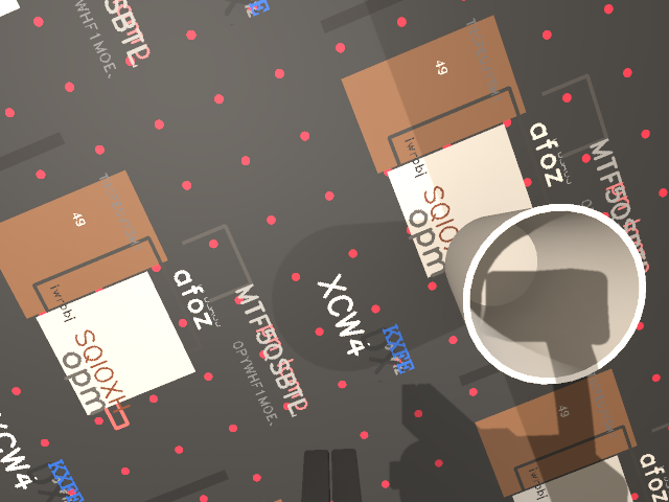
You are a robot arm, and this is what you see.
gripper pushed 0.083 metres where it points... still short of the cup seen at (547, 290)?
yes
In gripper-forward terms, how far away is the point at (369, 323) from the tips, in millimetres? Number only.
154
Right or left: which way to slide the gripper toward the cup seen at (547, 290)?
right
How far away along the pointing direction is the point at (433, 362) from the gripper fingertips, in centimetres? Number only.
15.3
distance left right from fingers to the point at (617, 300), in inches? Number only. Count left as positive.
-5.2
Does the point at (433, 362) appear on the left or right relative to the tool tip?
right
